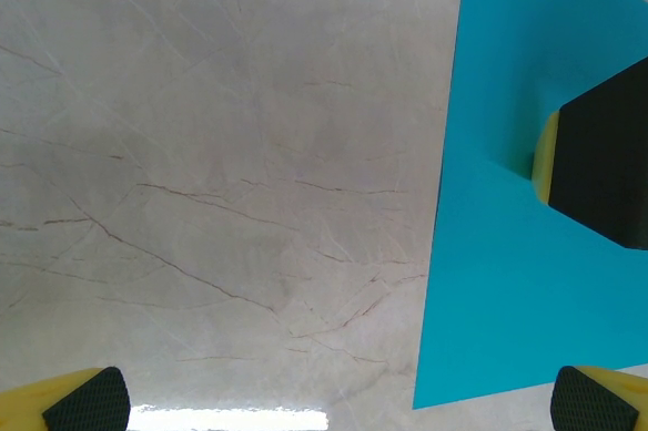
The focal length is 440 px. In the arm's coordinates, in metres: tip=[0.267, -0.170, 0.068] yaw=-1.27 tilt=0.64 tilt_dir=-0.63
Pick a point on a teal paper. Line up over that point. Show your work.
Teal paper: pixel (534, 295)
Spot straight below the gripper: (252, 324)
Offset right in the image ≈ 0.136 m
Offset up in the image ≈ -0.009 m (measured in the arm's xy plane; from this camera angle, the point appears above the landing spot)
Image right, in the arm's axes = (cos(yaw), sin(yaw)) = (cos(-1.27), sin(-1.27)) = (0.296, -0.955)
Image up, in the arm's axes = (-sin(yaw), cos(yaw)) = (0.955, 0.296)
Move = offset right · image right + offset up · image up = 0.136 · (0.296, -0.955) + (-0.009) · (0.955, 0.296) = (0.032, -0.133) m
New position = tip + move = (0.267, -0.170) + (0.032, -0.133) = (0.299, -0.303) m
Length of the move = √(0.032² + (-0.133)²) = 0.137 m
Lined up to begin with (within 0.02 m)? 0.137 ≥ 0.02, so no
